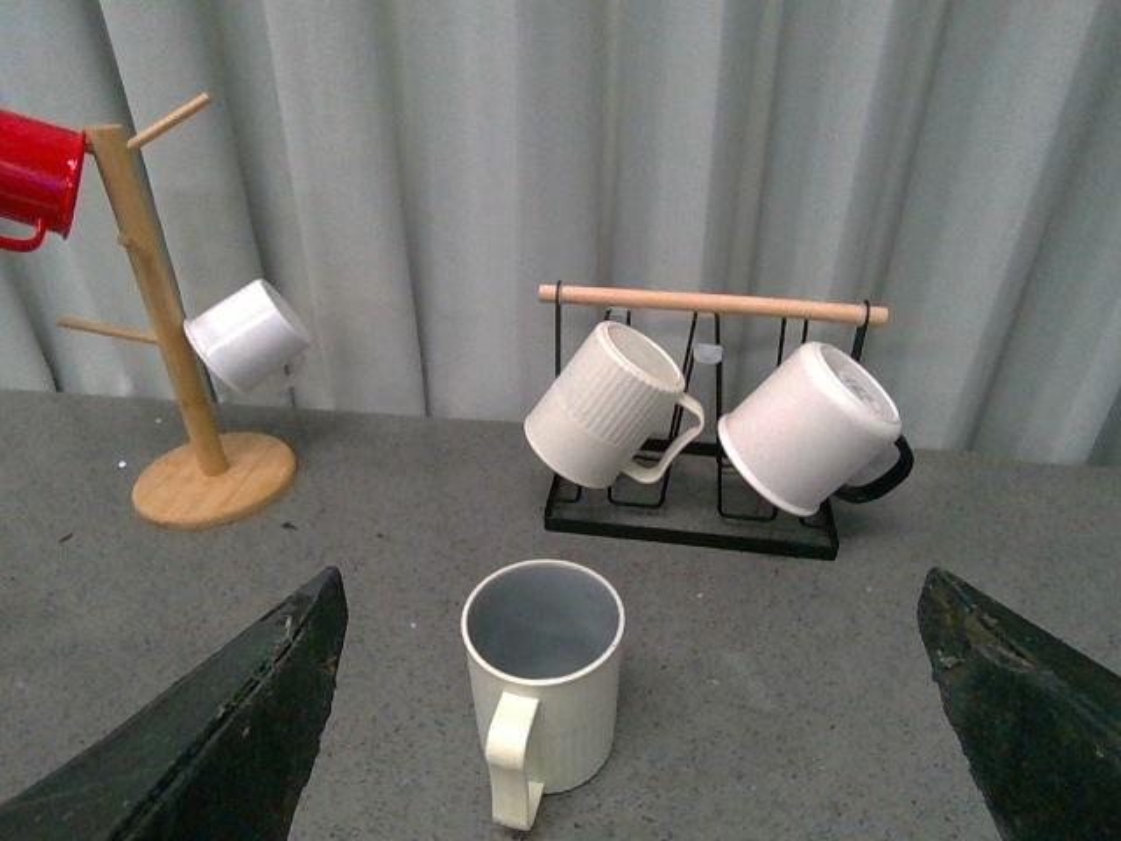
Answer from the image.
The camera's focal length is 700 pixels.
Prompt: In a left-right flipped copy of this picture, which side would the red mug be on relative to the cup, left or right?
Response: right

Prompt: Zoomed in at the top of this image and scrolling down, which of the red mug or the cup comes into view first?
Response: the red mug

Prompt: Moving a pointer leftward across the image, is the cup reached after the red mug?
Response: no

